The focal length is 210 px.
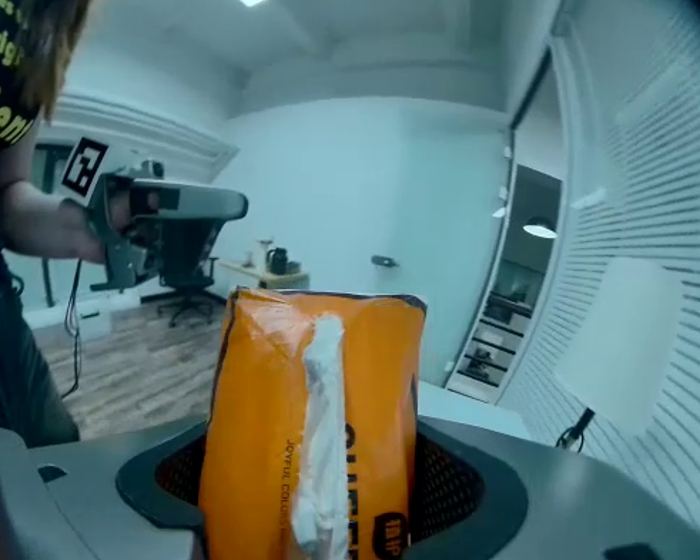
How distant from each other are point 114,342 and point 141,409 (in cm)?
88.1

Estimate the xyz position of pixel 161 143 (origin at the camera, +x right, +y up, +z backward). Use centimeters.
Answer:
(-209.7, 171.2, -177.0)

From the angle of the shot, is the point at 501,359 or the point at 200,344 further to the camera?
the point at 501,359

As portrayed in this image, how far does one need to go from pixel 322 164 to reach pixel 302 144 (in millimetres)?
346

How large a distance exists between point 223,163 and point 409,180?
2.313m

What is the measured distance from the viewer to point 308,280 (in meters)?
2.133

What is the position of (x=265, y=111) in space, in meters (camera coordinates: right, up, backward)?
(-0.898, 2.012, -2.116)

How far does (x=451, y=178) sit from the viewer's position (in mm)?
1644

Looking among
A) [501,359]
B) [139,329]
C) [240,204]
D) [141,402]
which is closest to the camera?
[240,204]

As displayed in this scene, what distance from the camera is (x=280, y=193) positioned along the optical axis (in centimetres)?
215.0

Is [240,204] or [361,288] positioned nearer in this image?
[240,204]

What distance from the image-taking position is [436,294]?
1.754m

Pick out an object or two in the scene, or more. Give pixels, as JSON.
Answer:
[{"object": "packet", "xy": [301, 470]}]

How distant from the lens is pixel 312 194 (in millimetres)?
2036

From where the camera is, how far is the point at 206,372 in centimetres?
121.9

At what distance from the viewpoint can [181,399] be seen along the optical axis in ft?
2.999

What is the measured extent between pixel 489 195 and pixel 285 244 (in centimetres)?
189.0

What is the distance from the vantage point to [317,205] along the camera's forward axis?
2.033 meters
